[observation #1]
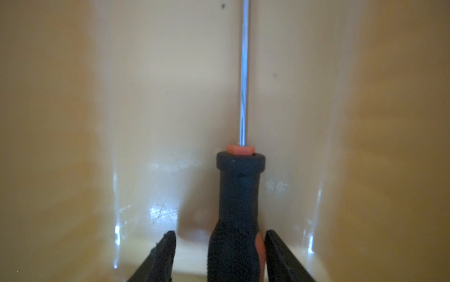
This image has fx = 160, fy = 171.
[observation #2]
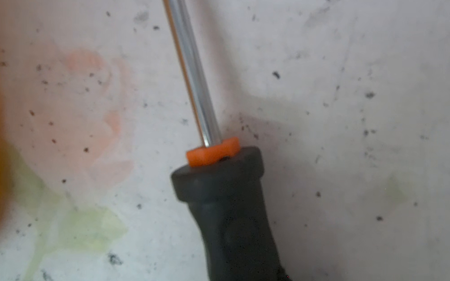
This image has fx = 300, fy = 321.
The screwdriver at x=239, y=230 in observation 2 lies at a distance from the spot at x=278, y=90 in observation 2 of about 3.9 centimeters.
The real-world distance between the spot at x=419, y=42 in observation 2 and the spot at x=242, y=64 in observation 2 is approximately 5.0 centimeters.
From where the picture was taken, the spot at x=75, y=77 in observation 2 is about 10.5 centimeters away.
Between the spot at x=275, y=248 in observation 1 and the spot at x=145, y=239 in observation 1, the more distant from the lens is the spot at x=145, y=239 in observation 1.
